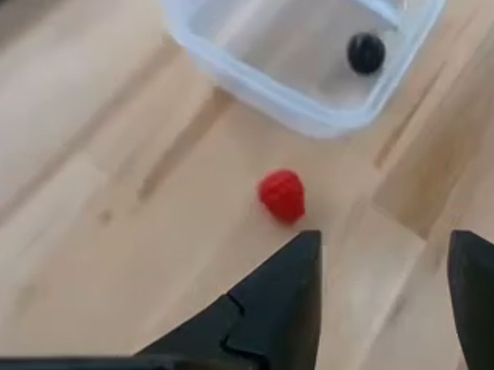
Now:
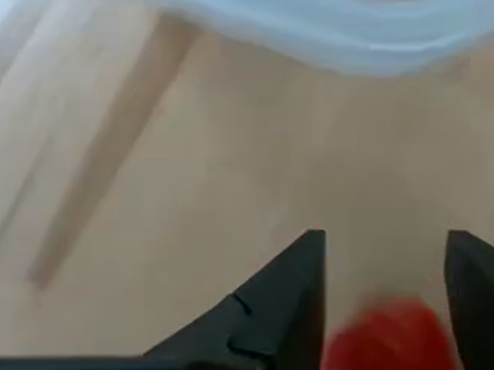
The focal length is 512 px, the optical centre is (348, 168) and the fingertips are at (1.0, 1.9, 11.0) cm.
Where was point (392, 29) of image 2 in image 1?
[324, 119]
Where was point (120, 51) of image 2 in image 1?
[193, 102]
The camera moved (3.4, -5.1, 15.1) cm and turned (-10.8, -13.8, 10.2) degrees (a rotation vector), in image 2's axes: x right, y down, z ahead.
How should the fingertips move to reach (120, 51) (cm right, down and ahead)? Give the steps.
Same point in image 1: (193, 102)
Lens distortion: small
With the camera's turn undone = (193, 102) rotated by (10.8, 13.8, -10.2) degrees = (300, 24)
Shift in x = 300 − 120 = 180 px
Pixels from centre = 300 − 348 = -48 px
Depth = (focal length × move right − pixels from centre × move ahead) ÷ shift = (512 × 3.4 − (-48) × 15.1) ÷ 180 = (1740.8 − (-724.8)) ÷ 180 = 2465.6 ÷ 180 = 13.7 cm
Right of the camera = (x − centre x) × depth ÷ focal length = (120 − 348) × 13.7 ÷ 512 = -6.1 cm
Down from the camera = (y − centre y) × depth ÷ focal length = (51 − 168) × 13.7 ÷ 512 = -3.1 cm
Offset = (right, down, depth) − fingertips = (-6.1, -3.1, 13.7) − (1.0, 1.9, 11.0) = (-7.1, -5.0, 2.7) cm
Would the fingertips close on that exact spot? no
